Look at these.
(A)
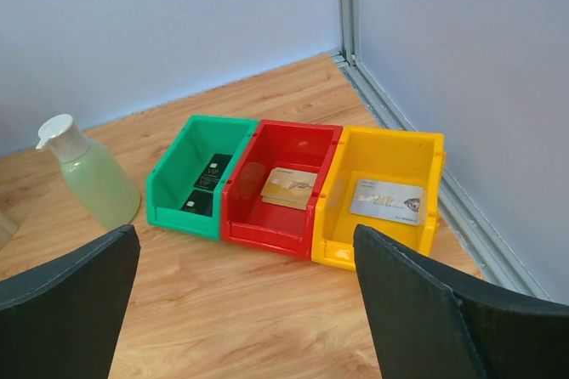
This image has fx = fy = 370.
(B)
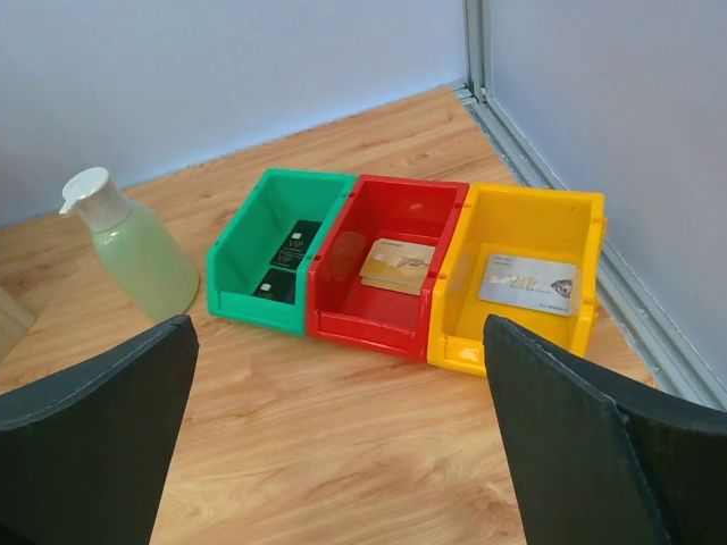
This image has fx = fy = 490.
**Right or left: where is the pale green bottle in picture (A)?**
left

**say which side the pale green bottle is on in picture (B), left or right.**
left

